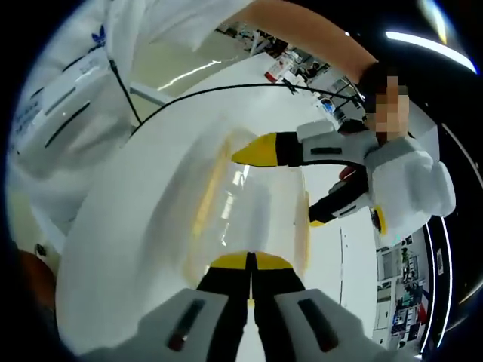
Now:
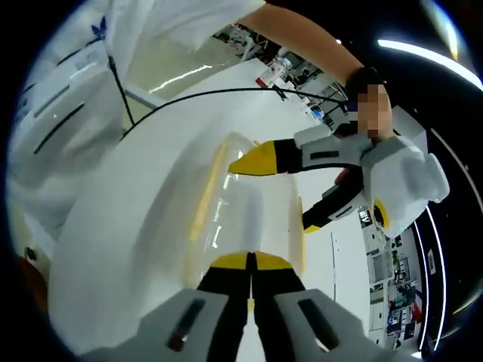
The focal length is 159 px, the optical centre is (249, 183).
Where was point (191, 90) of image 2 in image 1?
[198, 87]
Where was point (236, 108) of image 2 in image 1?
[244, 103]
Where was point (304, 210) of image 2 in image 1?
[310, 204]
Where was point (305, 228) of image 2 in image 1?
[310, 221]
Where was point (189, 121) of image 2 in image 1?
[196, 117]
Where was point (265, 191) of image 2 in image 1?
[272, 184]
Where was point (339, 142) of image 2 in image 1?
[343, 139]
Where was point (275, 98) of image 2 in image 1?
[283, 93]
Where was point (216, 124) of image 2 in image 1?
[223, 119]
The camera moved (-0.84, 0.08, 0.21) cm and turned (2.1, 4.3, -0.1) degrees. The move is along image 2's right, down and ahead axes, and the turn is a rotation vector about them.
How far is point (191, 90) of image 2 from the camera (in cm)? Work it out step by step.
In image 1: (198, 87)
Lens distortion: too large to triangulate
Estimated depth ≈ 31.2 cm
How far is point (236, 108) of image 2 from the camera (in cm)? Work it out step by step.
In image 1: (244, 103)
Lens distortion: too large to triangulate
Estimated depth ≈ 41.0 cm
